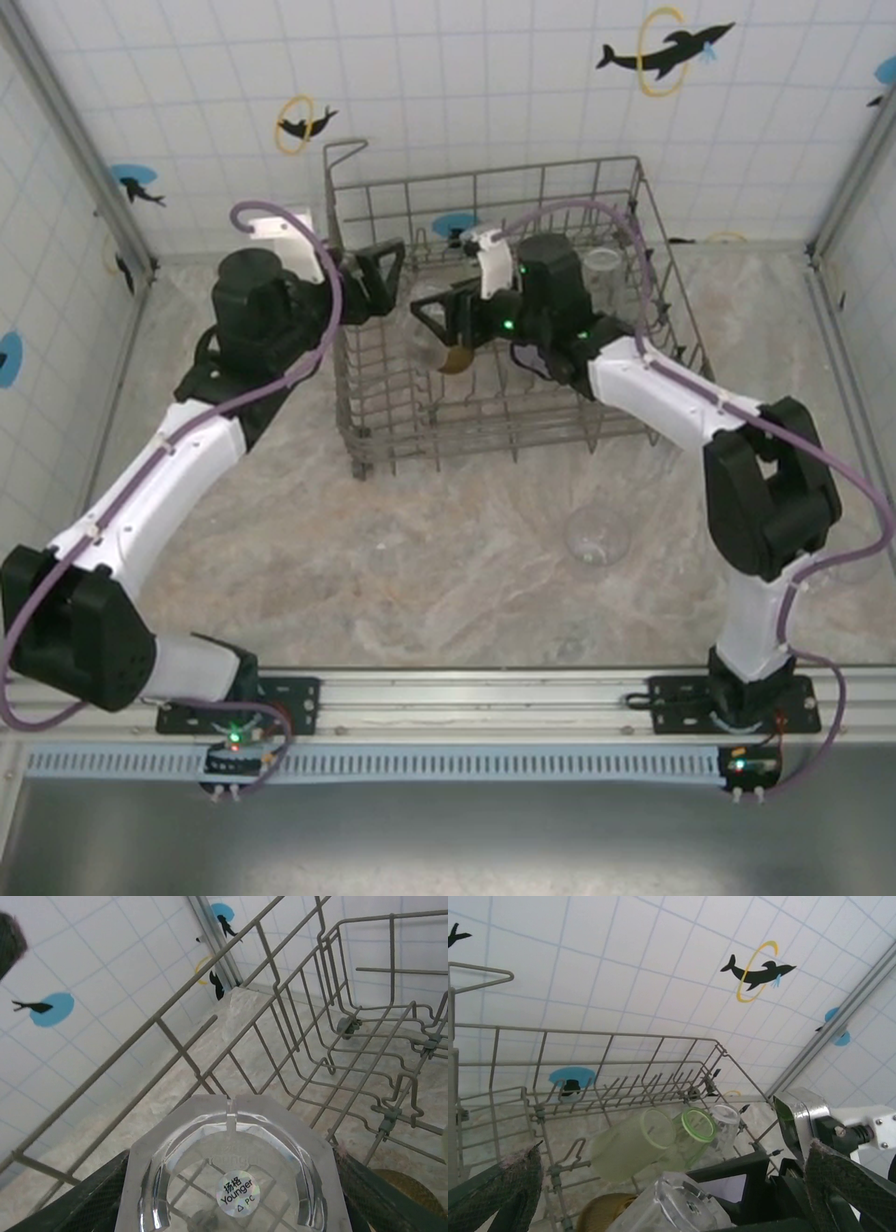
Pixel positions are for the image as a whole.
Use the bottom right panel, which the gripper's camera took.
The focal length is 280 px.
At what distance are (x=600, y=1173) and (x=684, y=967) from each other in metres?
0.35

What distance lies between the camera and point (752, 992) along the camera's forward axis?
1.878 feet

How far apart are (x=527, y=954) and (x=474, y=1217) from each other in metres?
0.38

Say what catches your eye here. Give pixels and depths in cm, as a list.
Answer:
- amber cup [603, 1213]: 30.3 cm

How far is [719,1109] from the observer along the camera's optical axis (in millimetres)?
498

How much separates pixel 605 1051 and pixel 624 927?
0.707ft

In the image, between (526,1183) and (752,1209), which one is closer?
(526,1183)

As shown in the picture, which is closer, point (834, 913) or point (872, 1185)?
point (872, 1185)

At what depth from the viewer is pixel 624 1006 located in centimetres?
47.8

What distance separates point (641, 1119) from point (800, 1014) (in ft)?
1.75

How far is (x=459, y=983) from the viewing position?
0.35m

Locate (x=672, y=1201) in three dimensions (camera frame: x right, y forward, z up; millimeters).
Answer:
(1, 191, -95)

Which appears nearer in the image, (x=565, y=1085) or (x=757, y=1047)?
(x=565, y=1085)

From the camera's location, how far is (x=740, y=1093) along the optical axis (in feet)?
2.75

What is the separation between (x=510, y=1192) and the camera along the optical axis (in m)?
0.08

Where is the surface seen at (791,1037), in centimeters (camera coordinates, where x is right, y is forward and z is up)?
(32.5, 74.0, 7.5)

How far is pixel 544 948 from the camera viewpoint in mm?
368

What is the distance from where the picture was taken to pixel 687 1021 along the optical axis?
559 mm
